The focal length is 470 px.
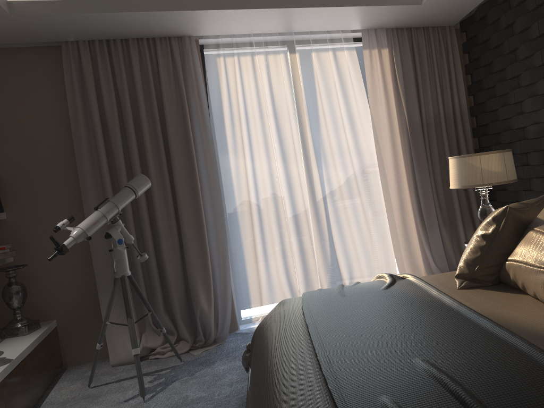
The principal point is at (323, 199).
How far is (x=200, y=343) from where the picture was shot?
12.1ft

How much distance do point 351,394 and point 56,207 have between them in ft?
10.6

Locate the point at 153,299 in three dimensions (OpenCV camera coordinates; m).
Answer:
(-1.34, 0.79, 3.69)

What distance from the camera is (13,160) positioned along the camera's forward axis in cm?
356

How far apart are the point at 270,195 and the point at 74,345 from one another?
6.38 feet

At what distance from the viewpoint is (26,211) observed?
3.58m

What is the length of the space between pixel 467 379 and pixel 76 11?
10.6 feet

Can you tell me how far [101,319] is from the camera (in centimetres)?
373

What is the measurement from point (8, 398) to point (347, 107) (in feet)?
10.6

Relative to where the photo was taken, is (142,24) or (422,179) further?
(422,179)

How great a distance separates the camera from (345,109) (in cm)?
428

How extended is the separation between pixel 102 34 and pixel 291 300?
2538mm

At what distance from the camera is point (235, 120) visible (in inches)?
154

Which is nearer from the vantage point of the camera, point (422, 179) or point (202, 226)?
point (202, 226)

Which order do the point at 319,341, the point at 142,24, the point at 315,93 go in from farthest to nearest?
the point at 315,93 → the point at 142,24 → the point at 319,341

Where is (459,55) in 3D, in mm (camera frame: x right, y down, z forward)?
(1354, -1427, 4635)

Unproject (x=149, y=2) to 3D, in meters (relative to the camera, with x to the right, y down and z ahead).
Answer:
(-1.20, -1.36, 3.22)

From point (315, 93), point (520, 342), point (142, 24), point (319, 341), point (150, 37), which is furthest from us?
point (315, 93)

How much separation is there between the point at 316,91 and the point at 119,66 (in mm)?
1616

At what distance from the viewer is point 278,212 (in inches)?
159

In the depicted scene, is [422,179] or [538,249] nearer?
[538,249]

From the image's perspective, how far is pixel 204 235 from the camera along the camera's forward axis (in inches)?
147

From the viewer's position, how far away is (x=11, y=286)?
330cm
